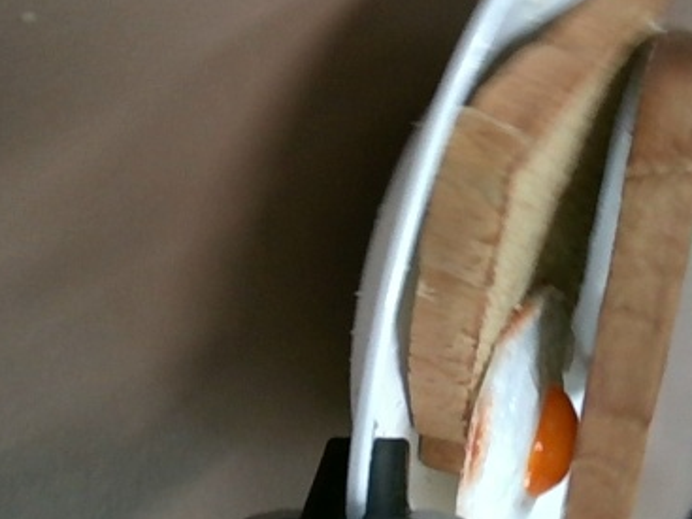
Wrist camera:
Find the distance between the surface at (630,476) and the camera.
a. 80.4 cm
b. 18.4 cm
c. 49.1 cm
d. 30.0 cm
b
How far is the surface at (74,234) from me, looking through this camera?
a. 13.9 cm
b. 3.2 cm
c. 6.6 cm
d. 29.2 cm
a
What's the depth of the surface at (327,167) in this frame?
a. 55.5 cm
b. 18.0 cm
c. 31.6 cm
b
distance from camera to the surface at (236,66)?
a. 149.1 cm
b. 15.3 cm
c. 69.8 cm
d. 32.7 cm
b
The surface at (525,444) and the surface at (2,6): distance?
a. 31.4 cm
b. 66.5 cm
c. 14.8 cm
c
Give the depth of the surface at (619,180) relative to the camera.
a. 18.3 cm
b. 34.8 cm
a
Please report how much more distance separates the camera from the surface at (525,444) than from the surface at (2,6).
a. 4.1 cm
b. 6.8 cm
b
